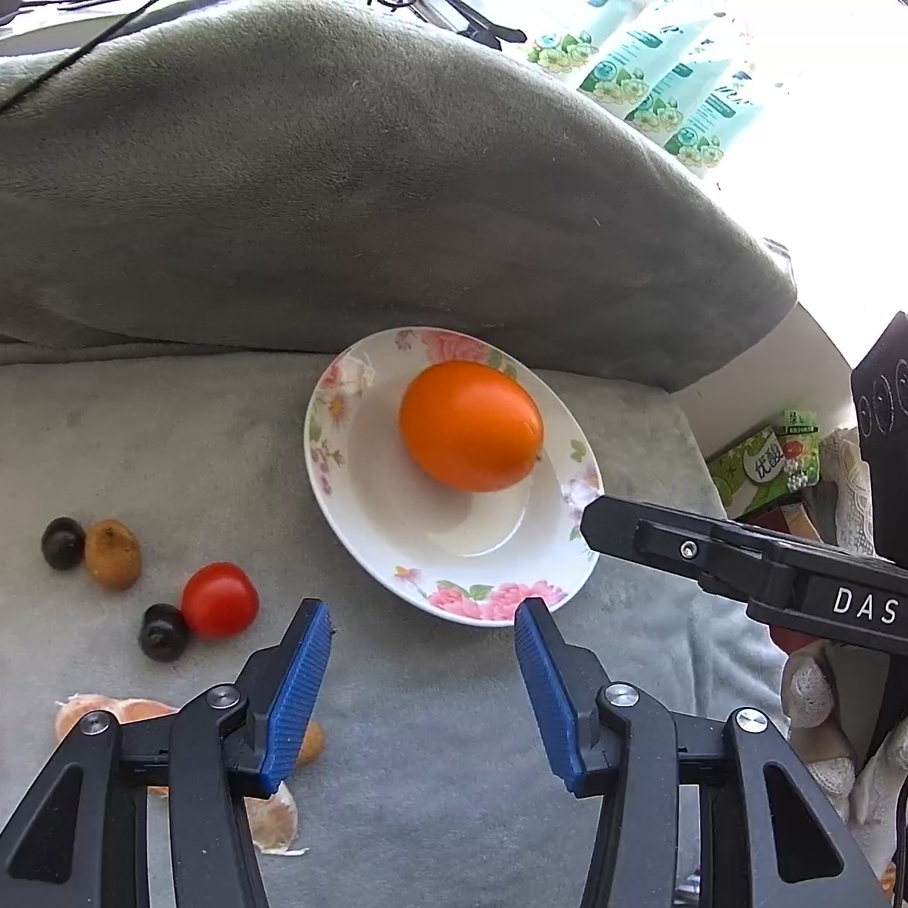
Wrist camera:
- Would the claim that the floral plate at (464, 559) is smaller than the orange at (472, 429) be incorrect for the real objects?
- yes
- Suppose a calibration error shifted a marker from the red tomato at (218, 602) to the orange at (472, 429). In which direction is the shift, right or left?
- right
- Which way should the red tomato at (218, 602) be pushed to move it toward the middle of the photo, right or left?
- right
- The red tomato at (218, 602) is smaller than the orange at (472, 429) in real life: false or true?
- true
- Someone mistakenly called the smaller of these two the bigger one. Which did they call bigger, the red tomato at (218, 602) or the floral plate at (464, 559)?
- the red tomato
